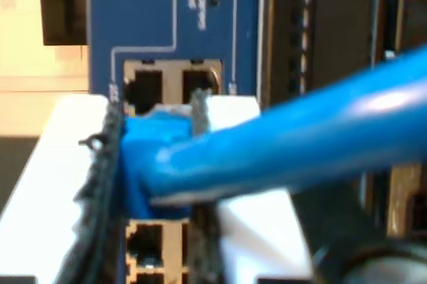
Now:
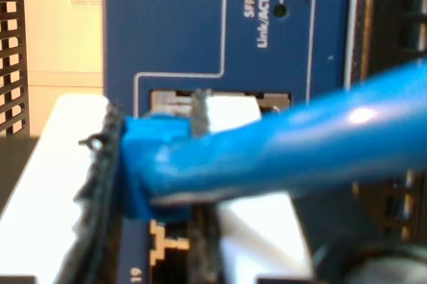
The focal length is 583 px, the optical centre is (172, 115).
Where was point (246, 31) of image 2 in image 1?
[190, 16]
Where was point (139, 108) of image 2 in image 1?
[116, 77]
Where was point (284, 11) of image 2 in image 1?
[216, 3]
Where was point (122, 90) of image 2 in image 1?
[102, 63]
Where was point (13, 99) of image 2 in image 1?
out of view
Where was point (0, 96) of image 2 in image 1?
out of view
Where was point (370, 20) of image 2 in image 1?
[273, 7]
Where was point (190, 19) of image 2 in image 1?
[151, 9]
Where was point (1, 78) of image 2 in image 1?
out of view
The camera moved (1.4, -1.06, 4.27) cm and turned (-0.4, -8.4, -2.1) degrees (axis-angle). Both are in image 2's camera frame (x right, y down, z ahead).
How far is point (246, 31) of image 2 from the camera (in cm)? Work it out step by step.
Match in image 1: (190, 16)
Lens distortion: small
Corrected for the turn = (190, 16) rotated by (0.4, 8.4, 2.1) degrees = (280, 13)
Disparity in x = 280 - 246 = 34 px
Pixels from centre = 280 - 172 = 108 px
Depth = (focal length * move right - pixels from centre * move ahead) / disparity = (583 * 1.4 - 108 * 4.27) / 34 = (816.2 - 461.16) / 34 = 355.04 / 34 = 10.4 cm
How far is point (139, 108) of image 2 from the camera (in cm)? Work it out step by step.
Match in image 1: (116, 77)
Lens distortion: small
Corrected for the turn = (116, 77) rotated by (0.4, 8.4, 2.1) degrees = (203, 73)
Disparity in x = 203 - 139 = 64 px
Pixels from centre = 203 - 172 = 31 px
Depth = (focal length * move right - pixels from centre * move ahead) / disparity = (583 * 1.4 - 31 * 4.27) / 64 = (816.2 - 132.37) / 64 = 683.83 / 64 = 10.7 cm
